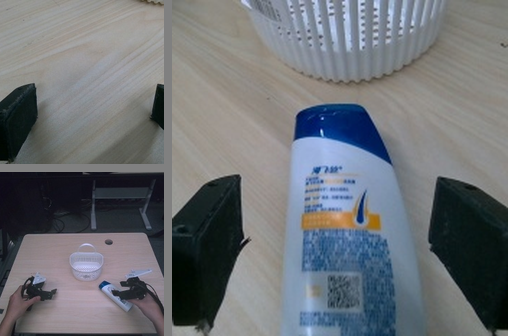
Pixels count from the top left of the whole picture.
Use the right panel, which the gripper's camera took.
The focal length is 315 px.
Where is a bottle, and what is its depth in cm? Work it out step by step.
Location: (347, 238)
Endpoints: (286, 225), (409, 225)
Span in the image = 409 − 286 = 123 px
Real span ≈ 5.7 cm
Distance = focal length × real span / span in the image = 315 × 5.7 / 123 = 14.6 cm
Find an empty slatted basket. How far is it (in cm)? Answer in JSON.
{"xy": [347, 44], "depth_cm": 18.5}
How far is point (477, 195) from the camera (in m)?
0.08
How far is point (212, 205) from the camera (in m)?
0.08
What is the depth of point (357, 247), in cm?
13.2
